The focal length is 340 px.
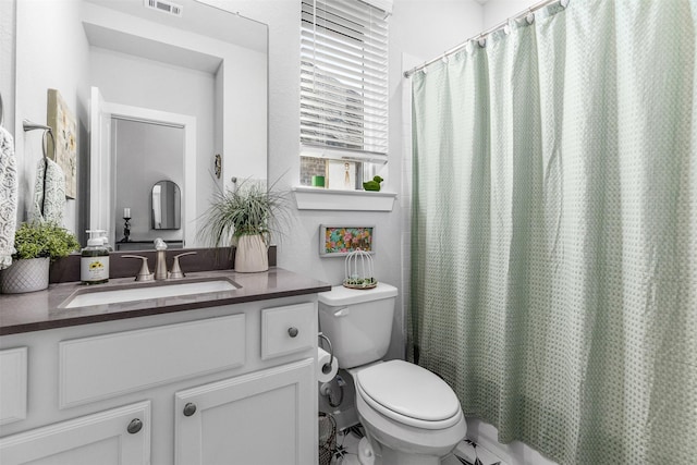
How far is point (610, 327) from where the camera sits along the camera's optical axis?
3.81ft

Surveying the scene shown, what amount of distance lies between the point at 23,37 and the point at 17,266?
2.29ft

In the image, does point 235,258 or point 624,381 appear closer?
point 624,381

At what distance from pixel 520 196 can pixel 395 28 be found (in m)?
1.29

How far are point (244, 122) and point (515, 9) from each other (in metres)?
1.90

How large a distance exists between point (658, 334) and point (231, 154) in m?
1.69

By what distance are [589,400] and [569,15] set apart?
1.40 metres

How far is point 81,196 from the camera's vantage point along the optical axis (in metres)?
1.25

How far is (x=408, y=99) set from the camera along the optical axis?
2.06 m

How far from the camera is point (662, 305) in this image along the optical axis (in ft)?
3.39

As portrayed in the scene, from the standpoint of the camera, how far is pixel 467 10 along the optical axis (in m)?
2.33

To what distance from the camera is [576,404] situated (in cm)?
122

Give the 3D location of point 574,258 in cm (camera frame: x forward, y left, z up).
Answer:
(124, -83, -10)

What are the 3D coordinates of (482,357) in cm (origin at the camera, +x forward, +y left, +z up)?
(160, -64, -59)

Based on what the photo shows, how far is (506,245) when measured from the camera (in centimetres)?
151

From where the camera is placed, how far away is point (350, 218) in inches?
73.5

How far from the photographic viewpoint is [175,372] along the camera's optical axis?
916mm

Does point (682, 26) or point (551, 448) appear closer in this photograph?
point (682, 26)

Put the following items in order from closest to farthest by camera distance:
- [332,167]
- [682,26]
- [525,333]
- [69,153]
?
[682,26] < [69,153] < [525,333] < [332,167]

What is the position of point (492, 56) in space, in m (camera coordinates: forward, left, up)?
(1.54, -0.65, 0.80)

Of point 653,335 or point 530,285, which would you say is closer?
point 653,335

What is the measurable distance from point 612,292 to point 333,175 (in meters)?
1.35

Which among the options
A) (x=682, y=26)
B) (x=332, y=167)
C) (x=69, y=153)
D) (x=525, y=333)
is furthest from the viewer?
(x=332, y=167)
